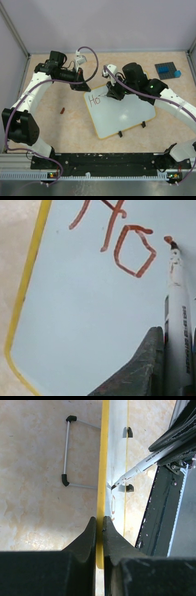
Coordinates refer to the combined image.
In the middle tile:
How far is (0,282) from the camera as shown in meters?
0.414

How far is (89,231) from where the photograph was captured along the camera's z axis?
21.6 centimetres

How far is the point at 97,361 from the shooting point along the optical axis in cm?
27.7

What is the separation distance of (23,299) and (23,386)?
12.3 cm

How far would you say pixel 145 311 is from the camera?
0.215m

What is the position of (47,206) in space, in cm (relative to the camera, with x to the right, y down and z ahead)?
(-2.7, -5.1, 23.1)

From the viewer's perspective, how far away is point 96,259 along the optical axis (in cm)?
22.4

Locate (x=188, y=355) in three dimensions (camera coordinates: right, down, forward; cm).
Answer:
(2.8, 1.8, 12.1)

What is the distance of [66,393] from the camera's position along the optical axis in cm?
33.9

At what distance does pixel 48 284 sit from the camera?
270 mm

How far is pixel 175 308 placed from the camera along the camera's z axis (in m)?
0.148

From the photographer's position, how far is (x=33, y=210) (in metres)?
0.411

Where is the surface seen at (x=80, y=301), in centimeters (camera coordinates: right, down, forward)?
(-0.9, 0.2, 25.4)

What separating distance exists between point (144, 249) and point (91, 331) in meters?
0.086
